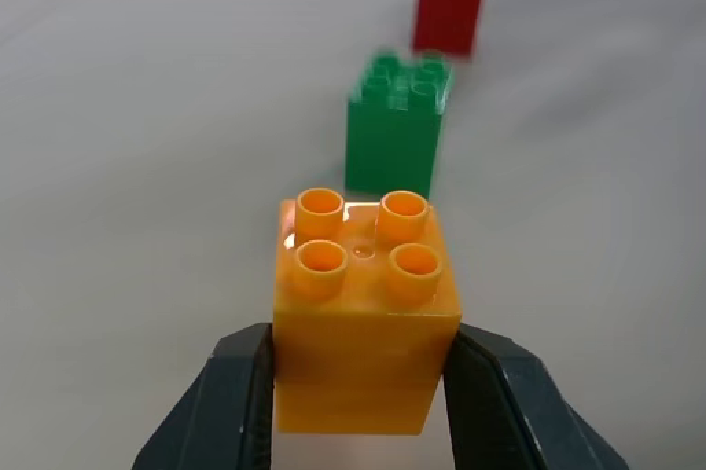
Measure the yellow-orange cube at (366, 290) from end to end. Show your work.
True span ≈ 4.7 cm
Edge pixels: (364, 432), (368, 204)
Apparent span = √((368 - 364)² + (432 - 204)²) = 228 px
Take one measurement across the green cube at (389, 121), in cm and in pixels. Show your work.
True span ≈ 3.0 cm
Edge pixels: (347, 114), (439, 130)
Apparent span = √((439 - 347)² + (130 - 114)²) = 93 px
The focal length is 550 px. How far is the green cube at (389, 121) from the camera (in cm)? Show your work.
Depth = focal length · true span / apparent span = 550 · 3.0 / 93 = 17.7 cm
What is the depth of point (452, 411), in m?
0.094
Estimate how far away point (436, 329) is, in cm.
9.3
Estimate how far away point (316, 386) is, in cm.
10.4
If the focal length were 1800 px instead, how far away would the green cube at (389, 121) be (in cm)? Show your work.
Depth = focal length · true span / apparent span = 1800 · 3.0 / 93 = 58.1 cm
